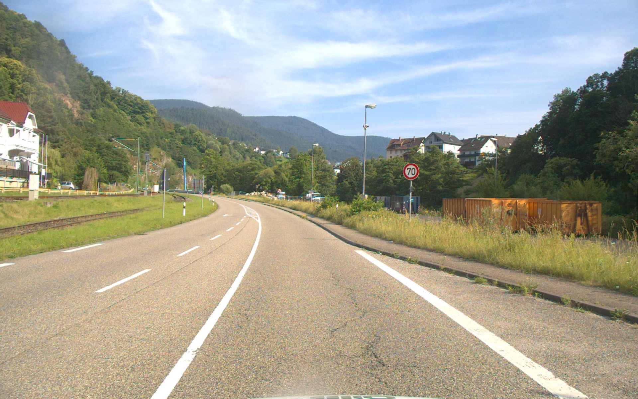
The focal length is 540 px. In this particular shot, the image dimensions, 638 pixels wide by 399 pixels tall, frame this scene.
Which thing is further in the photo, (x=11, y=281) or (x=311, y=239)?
(x=311, y=239)

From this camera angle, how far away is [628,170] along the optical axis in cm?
3206

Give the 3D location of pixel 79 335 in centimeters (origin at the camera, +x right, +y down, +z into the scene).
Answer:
(-290, 157, 635)

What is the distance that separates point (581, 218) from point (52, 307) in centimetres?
3213

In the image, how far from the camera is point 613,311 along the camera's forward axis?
7.39 metres

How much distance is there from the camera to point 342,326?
22.5 ft

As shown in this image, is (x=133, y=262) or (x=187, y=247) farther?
(x=187, y=247)

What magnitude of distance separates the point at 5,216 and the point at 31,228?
2.43 metres

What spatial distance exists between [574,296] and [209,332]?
5.74m

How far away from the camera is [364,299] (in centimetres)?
882

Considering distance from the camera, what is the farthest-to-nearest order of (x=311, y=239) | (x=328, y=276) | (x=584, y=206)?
(x=584, y=206)
(x=311, y=239)
(x=328, y=276)

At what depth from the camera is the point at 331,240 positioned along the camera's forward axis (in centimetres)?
2171

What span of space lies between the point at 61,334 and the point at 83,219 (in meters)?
30.9

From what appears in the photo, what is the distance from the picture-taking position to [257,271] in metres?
12.4

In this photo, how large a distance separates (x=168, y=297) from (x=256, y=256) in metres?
6.73

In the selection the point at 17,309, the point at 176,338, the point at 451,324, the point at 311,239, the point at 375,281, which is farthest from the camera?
the point at 311,239

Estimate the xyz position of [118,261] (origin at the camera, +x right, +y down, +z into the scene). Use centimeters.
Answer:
(-550, 166, 1436)

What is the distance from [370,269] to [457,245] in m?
3.48

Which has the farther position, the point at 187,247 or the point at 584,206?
the point at 584,206

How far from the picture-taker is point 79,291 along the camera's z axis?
9.43 metres

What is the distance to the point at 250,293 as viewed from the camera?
9.42 m

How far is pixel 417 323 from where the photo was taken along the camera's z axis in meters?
6.91

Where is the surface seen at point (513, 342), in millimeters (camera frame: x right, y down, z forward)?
(2118, 1561, 6006)
